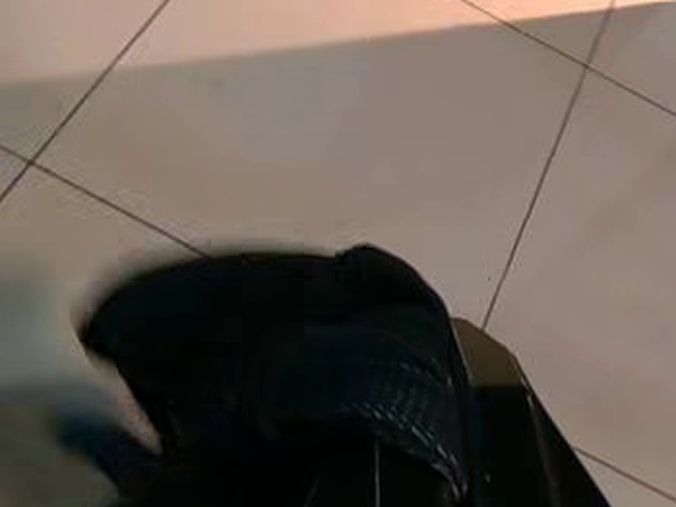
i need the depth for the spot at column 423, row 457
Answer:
7.0cm.
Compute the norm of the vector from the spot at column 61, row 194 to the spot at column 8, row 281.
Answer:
11.8cm.
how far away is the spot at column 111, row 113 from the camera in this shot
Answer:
96.5cm.
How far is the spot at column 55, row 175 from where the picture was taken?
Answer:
91.8cm.
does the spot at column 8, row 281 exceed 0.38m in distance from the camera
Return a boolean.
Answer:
True
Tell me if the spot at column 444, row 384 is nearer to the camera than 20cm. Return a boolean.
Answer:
True
